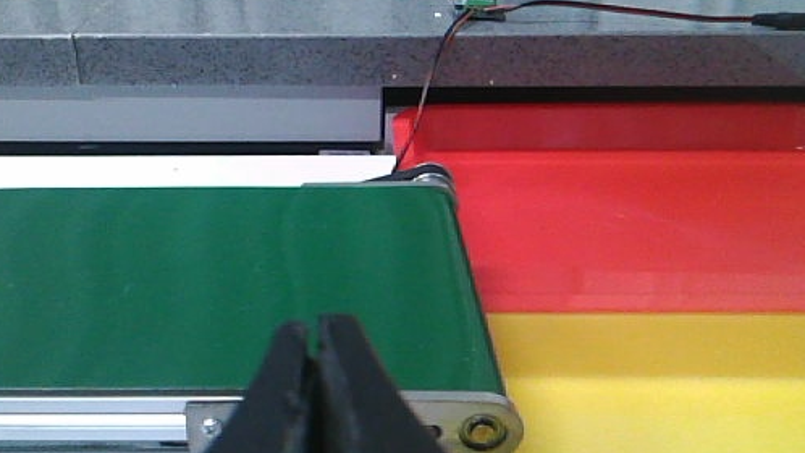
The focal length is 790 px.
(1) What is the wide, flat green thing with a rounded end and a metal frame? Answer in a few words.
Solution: It looks like a small conveyor belt.
(2) How far vertically does the yellow tray seen at (670, 440) sit from the gripper's forward line, in the gripper's own frame? (Unit: millimetres)
Solution: Roughly 156 mm down.
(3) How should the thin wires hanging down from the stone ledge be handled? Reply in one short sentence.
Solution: Move them gently and don't pull on them, so they don't come loose.
(4) what sideways move puts the gripper in line with the yellow tray seen at (670, 440)? (Unit: millimetres)
Solution: Around 147 mm to the right.
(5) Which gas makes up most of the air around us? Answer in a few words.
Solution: Nitrogen.
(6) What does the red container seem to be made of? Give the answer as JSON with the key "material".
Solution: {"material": "plastic"}
(7) By how much should the gripper move forward to bring its tips level with the red tray seen at (639, 209)? (Unit: millimetres)
Solution: 374 mm forward.
